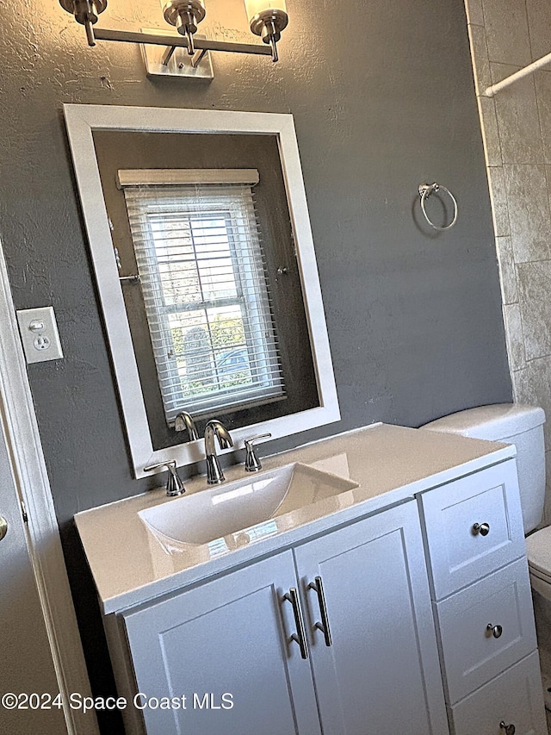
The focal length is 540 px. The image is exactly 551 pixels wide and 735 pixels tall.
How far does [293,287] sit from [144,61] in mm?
698

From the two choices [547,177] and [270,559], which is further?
[547,177]

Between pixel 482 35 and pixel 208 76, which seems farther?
pixel 482 35

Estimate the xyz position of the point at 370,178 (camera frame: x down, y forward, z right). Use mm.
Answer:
(-590, 1683, 298)

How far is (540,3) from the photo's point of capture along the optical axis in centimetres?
199

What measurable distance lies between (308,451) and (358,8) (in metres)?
1.35

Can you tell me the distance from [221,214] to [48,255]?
0.47 m

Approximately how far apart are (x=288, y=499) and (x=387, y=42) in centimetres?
144

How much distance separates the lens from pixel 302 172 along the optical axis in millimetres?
1575

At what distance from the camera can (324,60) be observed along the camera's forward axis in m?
1.60

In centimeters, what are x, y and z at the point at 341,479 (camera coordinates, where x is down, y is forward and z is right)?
(26, 127, 16)

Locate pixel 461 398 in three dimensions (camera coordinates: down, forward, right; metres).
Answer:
(0.11, 1.87, 0.65)

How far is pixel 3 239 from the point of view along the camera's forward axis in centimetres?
123

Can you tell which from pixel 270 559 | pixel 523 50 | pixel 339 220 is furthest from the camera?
pixel 523 50

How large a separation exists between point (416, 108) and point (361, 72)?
225 millimetres

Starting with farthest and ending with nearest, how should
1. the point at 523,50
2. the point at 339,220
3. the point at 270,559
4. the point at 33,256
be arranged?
the point at 523,50, the point at 339,220, the point at 33,256, the point at 270,559

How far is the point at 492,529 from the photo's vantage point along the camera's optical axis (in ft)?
4.26

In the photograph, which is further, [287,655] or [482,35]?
[482,35]

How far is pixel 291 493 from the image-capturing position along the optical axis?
1390 millimetres

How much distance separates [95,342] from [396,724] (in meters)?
1.10

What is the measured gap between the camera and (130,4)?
1.36 m

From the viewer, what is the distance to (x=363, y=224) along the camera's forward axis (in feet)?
5.50

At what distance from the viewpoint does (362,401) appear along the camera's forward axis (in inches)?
66.3
